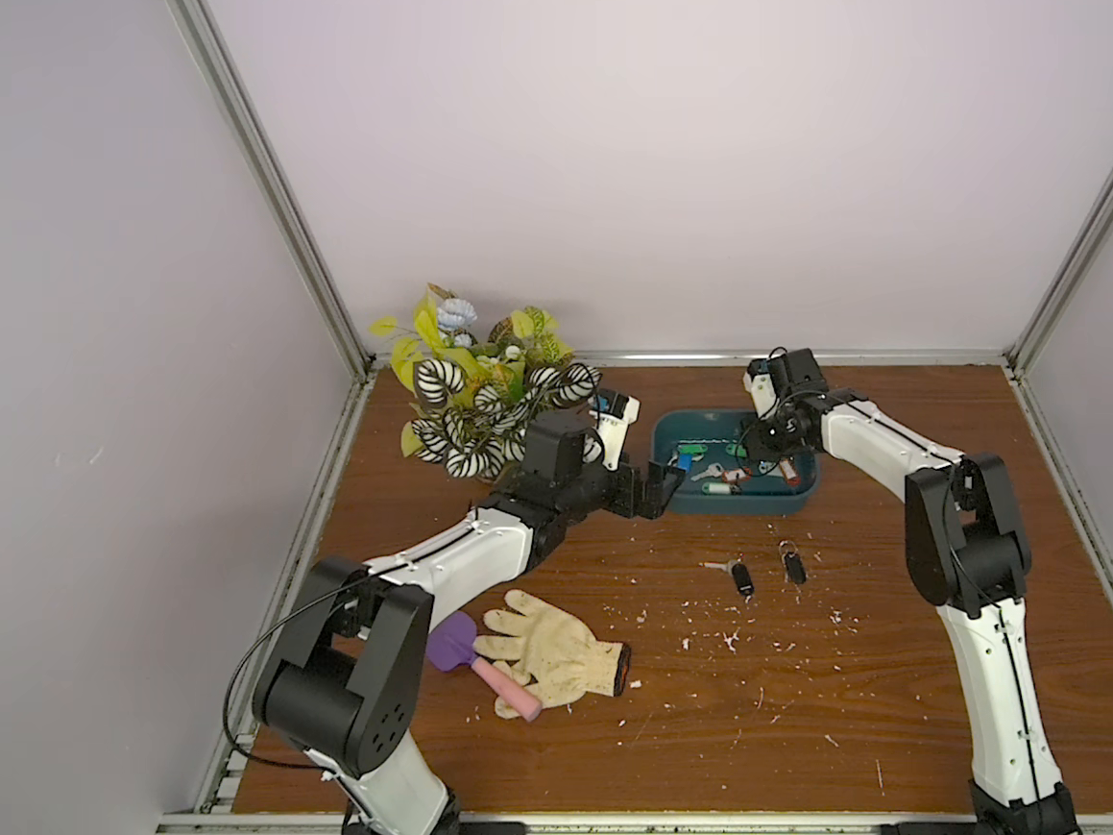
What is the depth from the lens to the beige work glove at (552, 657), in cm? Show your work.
Opposite edges: (484, 622), (620, 692)
Physical size ≈ 20.4 cm
Apparent size = sqrt((620 - 484)^2 + (692 - 622)^2) = 153 px
Focal length ≈ 700 px
Depth = focal length * physical size / apparent size = 700 * 20.4 / 153 = 93.3 cm
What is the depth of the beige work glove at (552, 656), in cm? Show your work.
Opposite edges: (533, 693), (571, 620)
Physical size ≈ 10.0 cm
Apparent size = sqrt((571 - 533)^2 + (693 - 620)^2) = 82 px
Depth = focal length * physical size / apparent size = 700 * 10.0 / 82 = 85.4 cm
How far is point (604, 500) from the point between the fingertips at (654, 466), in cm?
12.3
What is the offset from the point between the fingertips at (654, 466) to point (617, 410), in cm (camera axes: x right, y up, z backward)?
-4.3, 7.2, 10.0
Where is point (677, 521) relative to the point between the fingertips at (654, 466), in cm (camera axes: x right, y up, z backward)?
3.5, -8.8, -11.1
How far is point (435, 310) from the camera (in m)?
0.934
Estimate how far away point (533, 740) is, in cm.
83.9
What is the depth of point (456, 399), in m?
0.903
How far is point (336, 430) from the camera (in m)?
1.217
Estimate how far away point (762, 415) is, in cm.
99.2
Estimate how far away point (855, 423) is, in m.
0.775
